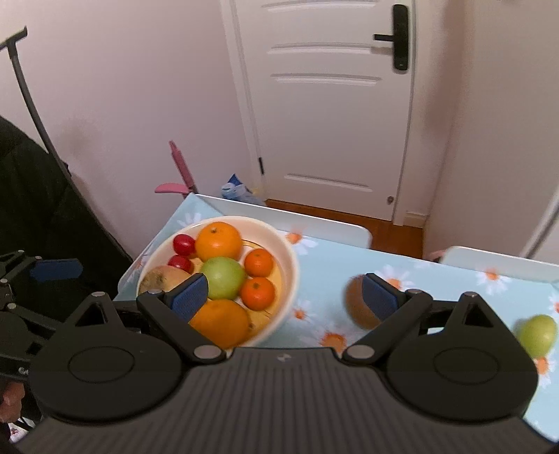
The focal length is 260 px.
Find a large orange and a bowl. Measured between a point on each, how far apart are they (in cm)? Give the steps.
Large orange: pixel (218, 238), depth ≈ 30.7 cm
Bowl: pixel (257, 234), depth ≈ 34.6 cm
Offset in the image plane ≈ 4.3 cm
Depth offset = 34.6 - 30.7 = 3.9 cm
Distance = sqrt(offset in the image plane^2 + depth offset^2) = sqrt(4.3^2 + 3.9^2) = 5.8 cm
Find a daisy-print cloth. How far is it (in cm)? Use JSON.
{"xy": [317, 320], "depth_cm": 27.0}
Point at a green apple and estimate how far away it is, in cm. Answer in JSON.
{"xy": [224, 273], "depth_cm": 26.4}
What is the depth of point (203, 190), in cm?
113.6
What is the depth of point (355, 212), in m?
1.439
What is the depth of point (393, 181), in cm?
120.6
